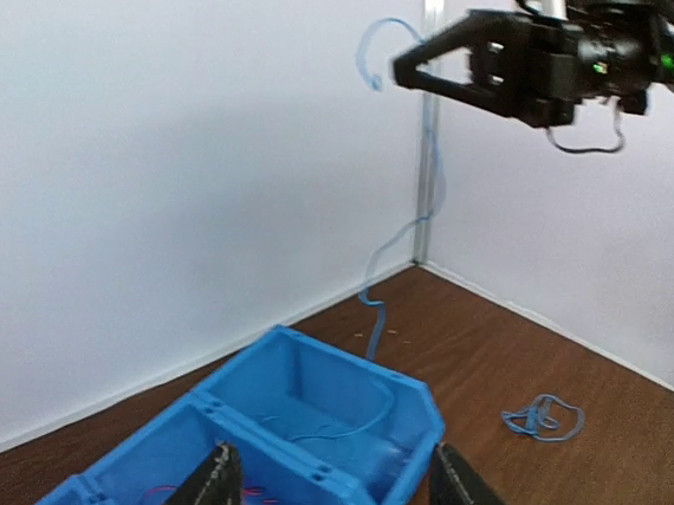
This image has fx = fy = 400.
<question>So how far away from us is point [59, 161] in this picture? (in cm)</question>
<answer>38.7</answer>
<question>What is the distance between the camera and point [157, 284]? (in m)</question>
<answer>0.530</answer>
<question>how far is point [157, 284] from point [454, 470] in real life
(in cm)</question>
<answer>53.5</answer>
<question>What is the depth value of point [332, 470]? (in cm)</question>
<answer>31.3</answer>
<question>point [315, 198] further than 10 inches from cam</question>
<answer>Yes.</answer>
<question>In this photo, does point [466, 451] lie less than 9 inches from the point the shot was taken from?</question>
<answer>No.</answer>
